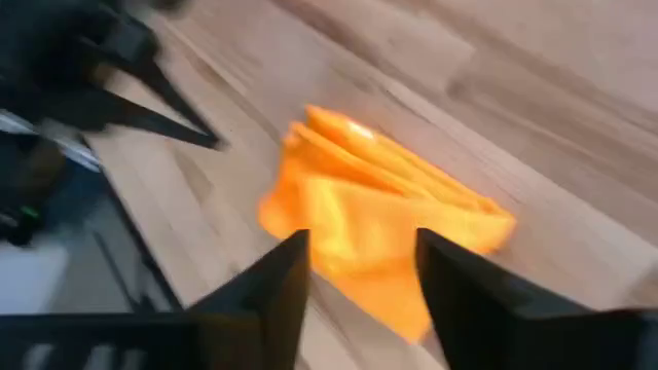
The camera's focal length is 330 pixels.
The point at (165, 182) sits 39.3 centimeters from the camera.
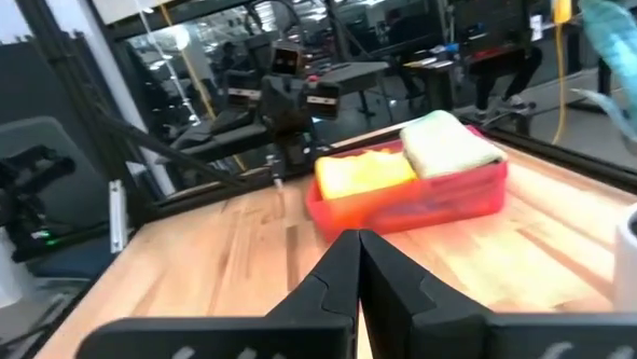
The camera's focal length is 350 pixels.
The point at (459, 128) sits 50.4 centimeters from the camera.
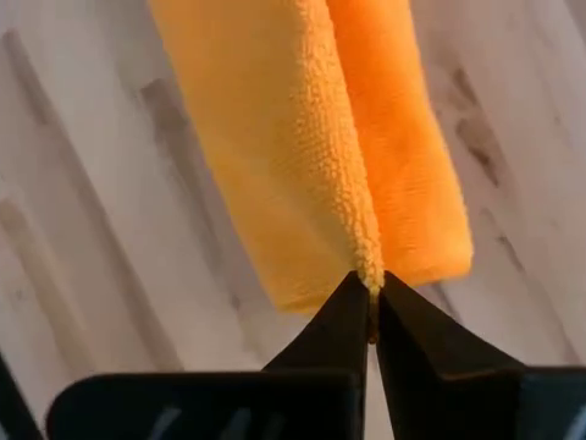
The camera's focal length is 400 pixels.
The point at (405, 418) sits 7.1 centimeters from the camera.
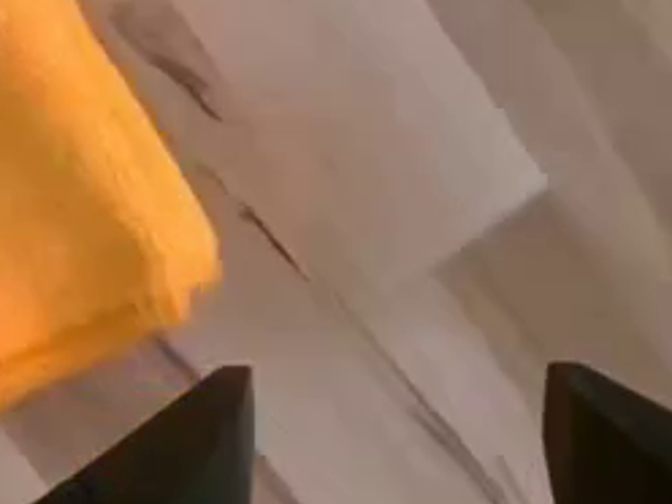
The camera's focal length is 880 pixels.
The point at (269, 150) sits 18.9 centimeters from the camera.
